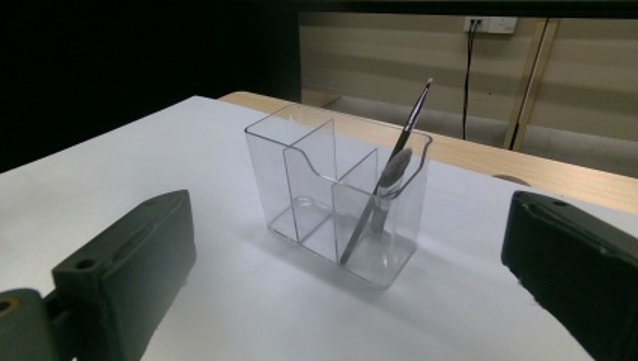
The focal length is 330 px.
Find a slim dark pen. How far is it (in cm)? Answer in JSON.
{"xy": [366, 214], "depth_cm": 20.8}
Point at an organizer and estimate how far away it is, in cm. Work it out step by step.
Pixel: (319, 154)
Opposite edges: (316, 252), (347, 116)
Apparent size = sqrt((347 - 316)^2 + (252 - 116)^2) = 139 px
Physical size: about 11.2 cm
Depth = focal length * physical size / apparent size = 330 * 11.2 / 139 = 26.6 cm
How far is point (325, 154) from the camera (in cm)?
27.0
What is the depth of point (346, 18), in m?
1.46
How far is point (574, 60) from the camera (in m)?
1.11
